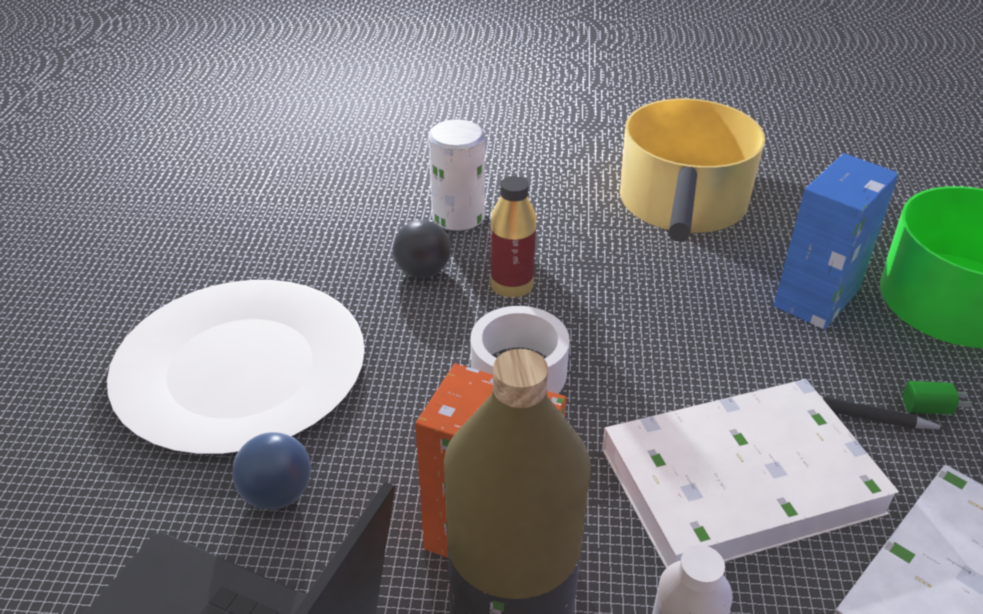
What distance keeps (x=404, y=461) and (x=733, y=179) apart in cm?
52.8

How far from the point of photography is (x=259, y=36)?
1.562m

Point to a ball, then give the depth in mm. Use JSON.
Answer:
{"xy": [271, 470], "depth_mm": 767}

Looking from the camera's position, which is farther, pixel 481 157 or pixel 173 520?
pixel 481 157

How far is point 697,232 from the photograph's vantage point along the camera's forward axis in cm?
113.1

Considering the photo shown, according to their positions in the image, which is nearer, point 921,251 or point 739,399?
point 739,399

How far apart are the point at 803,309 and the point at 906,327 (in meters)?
0.114

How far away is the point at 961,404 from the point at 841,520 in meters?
0.205

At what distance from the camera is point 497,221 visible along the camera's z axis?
0.979 m

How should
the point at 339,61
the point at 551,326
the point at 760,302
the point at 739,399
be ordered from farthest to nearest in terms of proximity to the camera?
the point at 339,61 → the point at 760,302 → the point at 551,326 → the point at 739,399

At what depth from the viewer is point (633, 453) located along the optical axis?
0.819 metres

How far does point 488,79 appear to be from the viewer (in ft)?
4.739

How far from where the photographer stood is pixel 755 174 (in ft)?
3.693

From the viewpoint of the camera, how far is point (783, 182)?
1.221 metres

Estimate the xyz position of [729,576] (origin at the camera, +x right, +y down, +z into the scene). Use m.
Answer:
(0.197, 0.223, 0.759)

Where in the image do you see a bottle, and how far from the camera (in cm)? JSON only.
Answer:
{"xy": [515, 498], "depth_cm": 51.5}

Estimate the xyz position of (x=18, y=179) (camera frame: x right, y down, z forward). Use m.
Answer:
(-0.625, -0.168, 1.214)

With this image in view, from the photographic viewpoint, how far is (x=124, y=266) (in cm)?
107.3

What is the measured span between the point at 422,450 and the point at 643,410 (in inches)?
11.42
